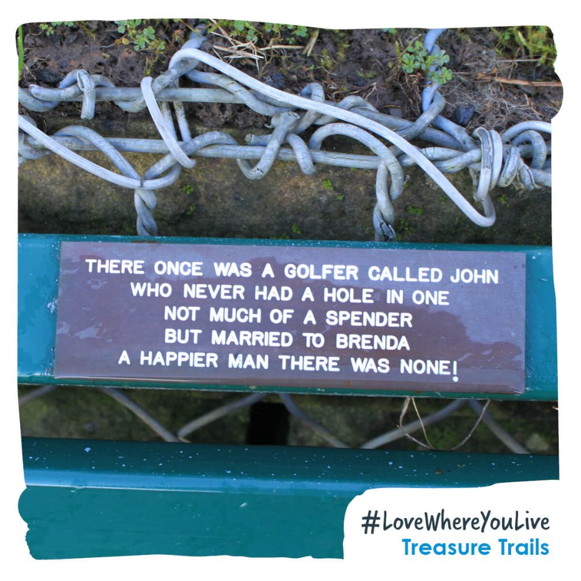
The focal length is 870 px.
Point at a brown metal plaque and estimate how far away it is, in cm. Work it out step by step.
Position in the image: (291, 315)
Endpoints: (58, 308), (522, 322)
Apparent span = sqrt((522 - 58)^2 + (322 - 308)^2) = 464 px
Physical span: about 20.0 cm
Distance = focal length * physical span / apparent span = 870 * 20.0 / 464 = 37.5 cm
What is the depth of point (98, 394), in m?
0.495
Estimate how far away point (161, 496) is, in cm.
38.4
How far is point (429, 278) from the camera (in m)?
0.374
